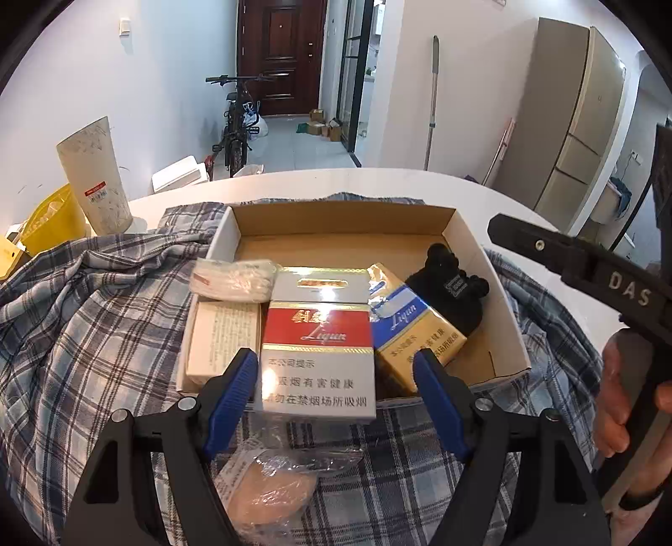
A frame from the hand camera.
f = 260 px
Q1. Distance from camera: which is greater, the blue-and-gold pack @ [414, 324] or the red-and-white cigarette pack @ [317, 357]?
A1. Probably the blue-and-gold pack.

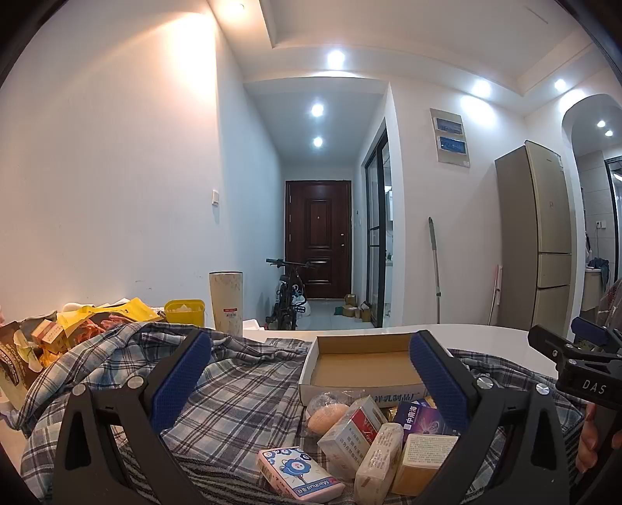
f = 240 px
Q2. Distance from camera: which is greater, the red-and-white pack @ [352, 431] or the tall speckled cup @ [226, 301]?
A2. Probably the tall speckled cup.

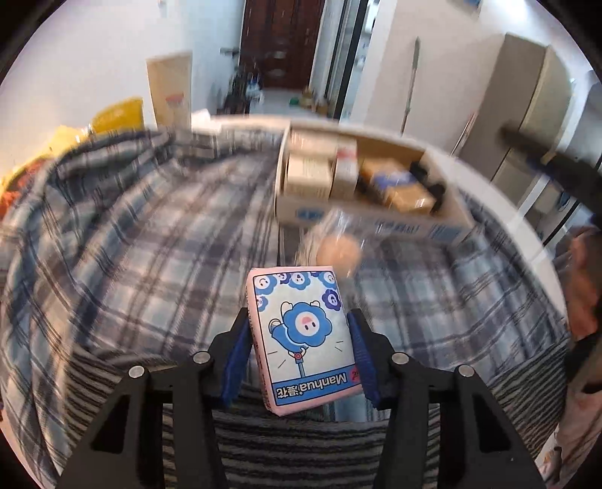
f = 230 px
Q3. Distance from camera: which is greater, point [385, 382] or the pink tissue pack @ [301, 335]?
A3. Probably the pink tissue pack @ [301, 335].

